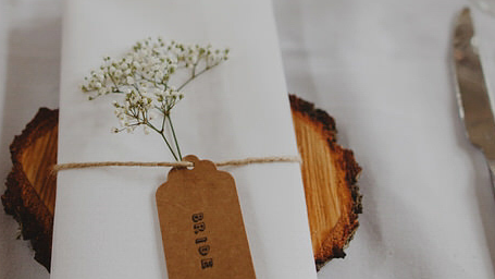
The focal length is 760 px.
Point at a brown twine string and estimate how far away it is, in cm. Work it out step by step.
Position in the image: (184, 162)
Opposite edges: (51, 169), (299, 158)
Size in pixels = sqrt((299 - 51)**2 + (169 - 158)**2) = 248 px
Actual size ~ 11.5 cm
Distance = focal length * actual size / size in pixels = 760 * 11.5 / 248 = 35.2 cm
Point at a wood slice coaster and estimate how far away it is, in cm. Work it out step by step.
Position in the image: (314, 173)
Opposite edges: (8, 180), (357, 183)
Size in pixels = sqrt((357 - 8)**2 + (183 - 180)**2) = 349 px
Actual size ~ 17.1 cm
Distance = focal length * actual size / size in pixels = 760 * 17.1 / 349 = 37.2 cm
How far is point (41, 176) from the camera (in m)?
0.37
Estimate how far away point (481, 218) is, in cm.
38.0
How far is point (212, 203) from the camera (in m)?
0.34
